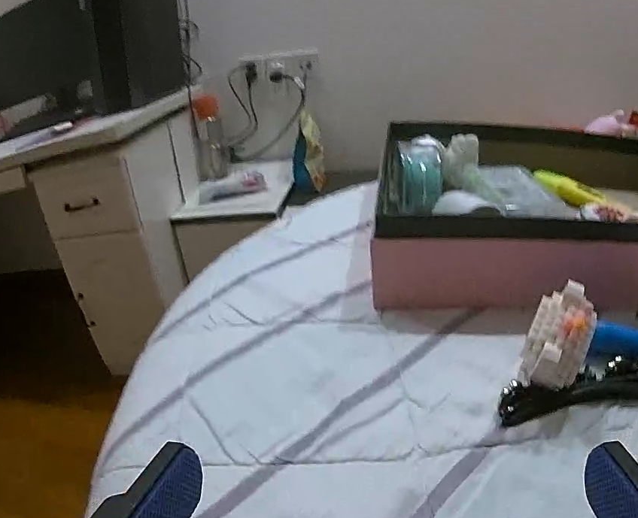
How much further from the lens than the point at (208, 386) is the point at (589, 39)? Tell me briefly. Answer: 89.8 cm behind.
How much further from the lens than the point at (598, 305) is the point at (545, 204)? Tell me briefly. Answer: 6.0 cm behind.
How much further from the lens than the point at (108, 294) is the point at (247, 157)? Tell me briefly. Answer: 31.3 cm behind.
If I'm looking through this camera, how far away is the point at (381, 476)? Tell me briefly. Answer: It's 16.3 cm away.
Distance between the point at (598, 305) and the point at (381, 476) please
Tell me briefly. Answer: Somewhere around 17.3 cm.
